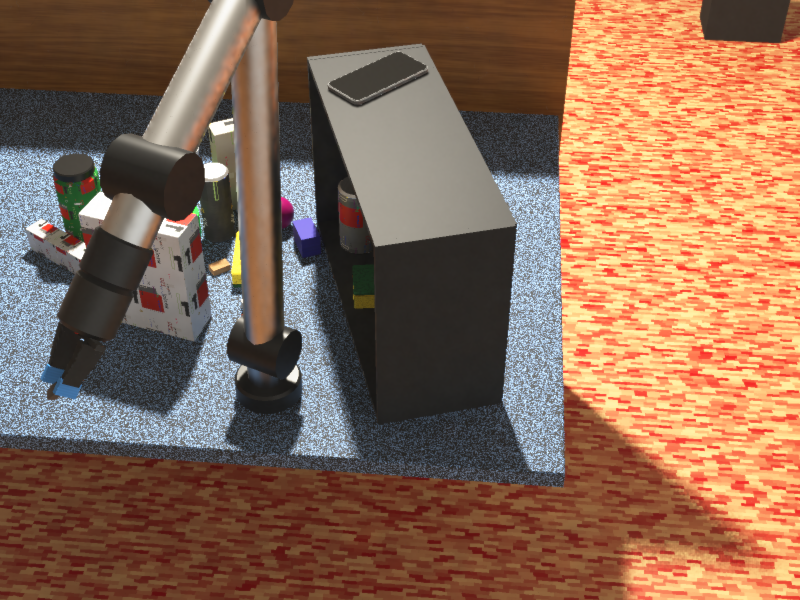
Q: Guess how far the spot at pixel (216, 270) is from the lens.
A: About 1.94 m
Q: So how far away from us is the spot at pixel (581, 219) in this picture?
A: About 3.20 m
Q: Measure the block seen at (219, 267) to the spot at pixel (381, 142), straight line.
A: About 0.43 m
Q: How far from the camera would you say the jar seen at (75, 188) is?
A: About 1.91 m
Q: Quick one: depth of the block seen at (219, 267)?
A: About 1.94 m
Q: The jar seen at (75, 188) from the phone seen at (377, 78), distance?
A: About 0.54 m
